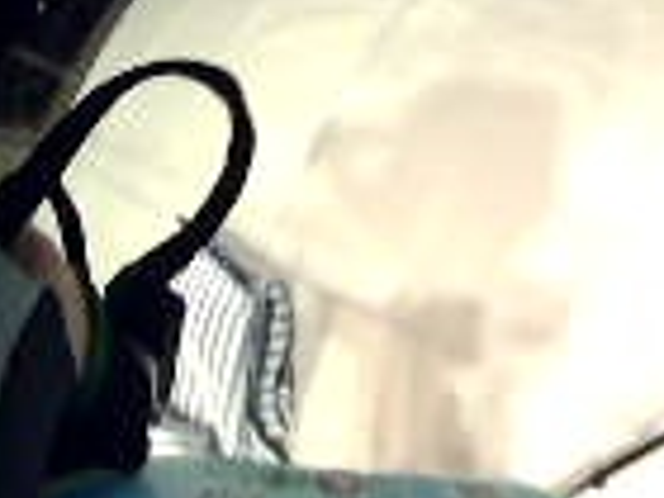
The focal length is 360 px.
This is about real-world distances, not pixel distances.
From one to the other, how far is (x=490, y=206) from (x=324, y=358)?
14.0cm

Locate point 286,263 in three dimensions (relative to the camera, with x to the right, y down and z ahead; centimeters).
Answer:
(-3.1, 0.9, 25.7)

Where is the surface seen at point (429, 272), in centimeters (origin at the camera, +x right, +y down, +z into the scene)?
(5.4, 1.3, 20.3)

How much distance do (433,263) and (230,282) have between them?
0.394 feet

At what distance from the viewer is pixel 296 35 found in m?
0.30

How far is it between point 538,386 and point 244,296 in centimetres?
17.2

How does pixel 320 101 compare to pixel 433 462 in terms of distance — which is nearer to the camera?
pixel 433 462

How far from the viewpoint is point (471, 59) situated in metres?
0.21

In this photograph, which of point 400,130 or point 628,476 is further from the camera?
point 400,130

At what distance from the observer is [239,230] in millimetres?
286

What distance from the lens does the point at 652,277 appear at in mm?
134

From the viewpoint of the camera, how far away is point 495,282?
0.18 m

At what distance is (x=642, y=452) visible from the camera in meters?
0.12

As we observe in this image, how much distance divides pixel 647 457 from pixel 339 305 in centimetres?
20.9

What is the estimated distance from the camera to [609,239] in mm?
150

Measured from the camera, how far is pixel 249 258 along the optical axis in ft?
0.91

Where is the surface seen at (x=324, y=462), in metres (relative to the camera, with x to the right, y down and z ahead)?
(-0.015, 0.142, 0.229)

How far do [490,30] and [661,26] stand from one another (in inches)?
4.42

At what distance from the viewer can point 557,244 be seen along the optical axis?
165 millimetres

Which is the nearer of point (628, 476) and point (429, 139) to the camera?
point (628, 476)

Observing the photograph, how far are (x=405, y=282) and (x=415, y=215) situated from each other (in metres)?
0.04

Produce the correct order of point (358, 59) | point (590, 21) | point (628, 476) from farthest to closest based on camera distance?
point (358, 59) → point (590, 21) → point (628, 476)

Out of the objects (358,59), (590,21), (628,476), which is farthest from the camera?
(358,59)
